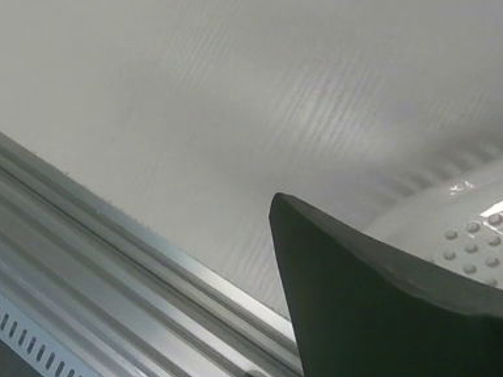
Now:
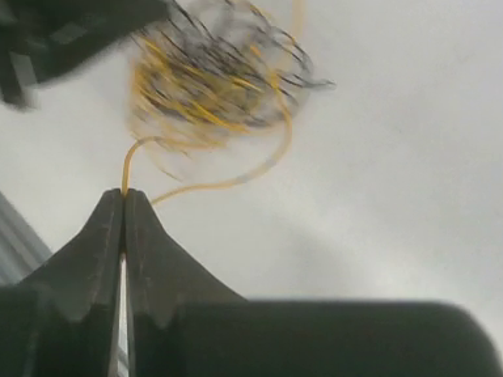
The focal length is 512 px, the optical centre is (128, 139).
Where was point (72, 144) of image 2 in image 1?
out of view
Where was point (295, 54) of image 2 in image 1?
out of view
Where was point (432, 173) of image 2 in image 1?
out of view
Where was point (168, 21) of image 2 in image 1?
out of view
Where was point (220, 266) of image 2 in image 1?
[113, 60]
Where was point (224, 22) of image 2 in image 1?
out of view
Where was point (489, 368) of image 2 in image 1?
on the gripper
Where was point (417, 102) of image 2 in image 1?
out of view
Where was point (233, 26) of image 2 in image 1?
out of view
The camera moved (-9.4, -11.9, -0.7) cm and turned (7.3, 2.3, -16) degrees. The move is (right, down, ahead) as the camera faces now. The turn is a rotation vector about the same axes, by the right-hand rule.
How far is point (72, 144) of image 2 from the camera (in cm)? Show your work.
In image 1: out of view, so can't triangulate
Depth ≈ 49.4 cm
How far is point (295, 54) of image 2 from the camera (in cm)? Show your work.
In image 1: out of view, so can't triangulate
Depth ≈ 43.4 cm
